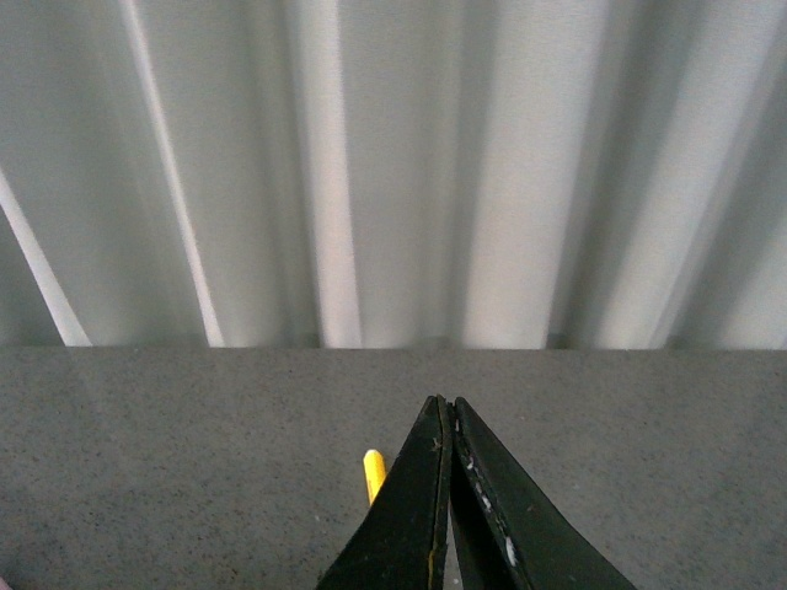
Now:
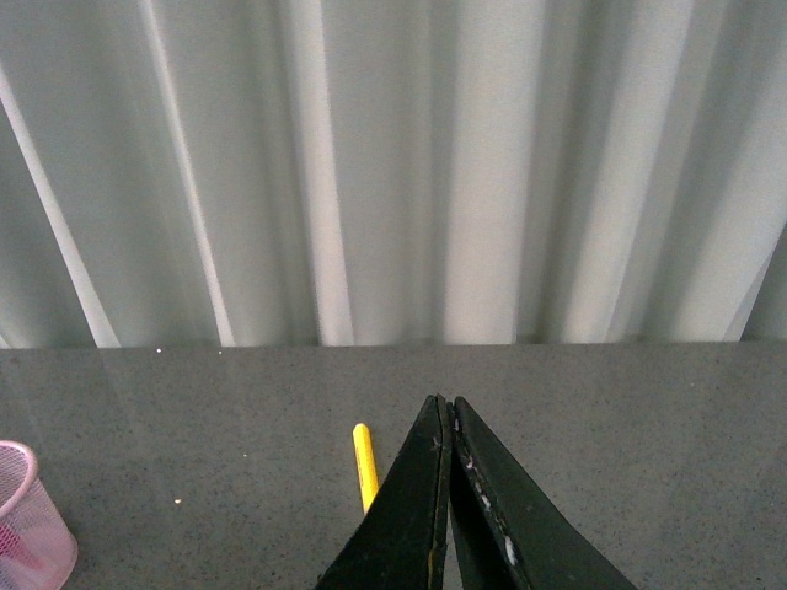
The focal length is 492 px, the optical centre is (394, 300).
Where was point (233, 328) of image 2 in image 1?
[221, 326]
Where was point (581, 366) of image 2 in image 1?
[622, 378]
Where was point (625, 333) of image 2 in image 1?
[670, 339]
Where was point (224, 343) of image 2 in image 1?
[212, 343]
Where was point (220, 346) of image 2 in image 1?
[207, 346]
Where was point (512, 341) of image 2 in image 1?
[542, 345]
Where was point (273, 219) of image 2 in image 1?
[269, 201]
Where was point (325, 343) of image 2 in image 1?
[328, 345]
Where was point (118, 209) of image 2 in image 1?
[84, 186]
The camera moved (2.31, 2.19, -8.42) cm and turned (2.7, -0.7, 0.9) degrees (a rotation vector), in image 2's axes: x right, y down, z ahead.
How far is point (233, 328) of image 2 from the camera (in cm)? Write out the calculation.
In image 1: (221, 326)
Lens distortion: small
Without the rotation = (221, 326) rotated by (-2.7, 0.7, -0.9) degrees = (228, 352)
Parallax in y = 352 - 328 = 24 px
Pixels from centre = 352 - 300 = 52 px
Depth = (focal length · move down - pixels from centre · move ahead) / parallax = (492 · 2.19 - 52 · (-8.42)) / 24 = (1077.48 - (-437.84)) / 24 = 1515.32 / 24 = 63.1 cm
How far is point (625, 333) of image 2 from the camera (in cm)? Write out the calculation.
In image 1: (670, 339)
Lens distortion: small
Without the rotation = (670, 339) rotated by (-2.7, 0.7, -0.9) degrees = (680, 358)
Parallax in x = 680 - 625 = 55 px
Pixels from centre = 680 - 394 = 286 px
Depth = (focal length · move right - pixels from centre · move ahead) / parallax = (492 · 2.31 - 286 · (-8.42)) / 55 = (1136.52 - (-2408.12)) / 55 = 3544.64 / 55 = 64.4 cm
